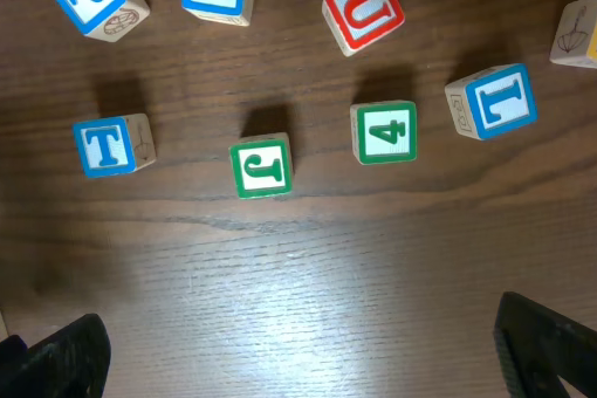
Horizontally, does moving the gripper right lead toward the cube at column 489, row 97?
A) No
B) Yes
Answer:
B) Yes
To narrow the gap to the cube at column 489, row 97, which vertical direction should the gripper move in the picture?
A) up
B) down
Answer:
A) up
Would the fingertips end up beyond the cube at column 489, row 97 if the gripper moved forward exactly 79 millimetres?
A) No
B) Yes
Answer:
A) No
